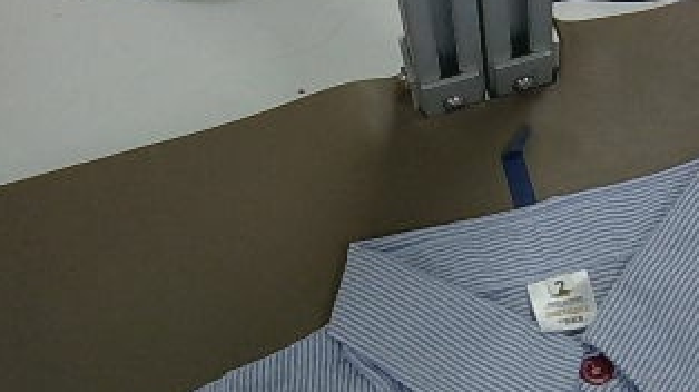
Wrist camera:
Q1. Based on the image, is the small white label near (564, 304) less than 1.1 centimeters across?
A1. Nope

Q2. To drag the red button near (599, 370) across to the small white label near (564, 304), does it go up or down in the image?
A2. Up

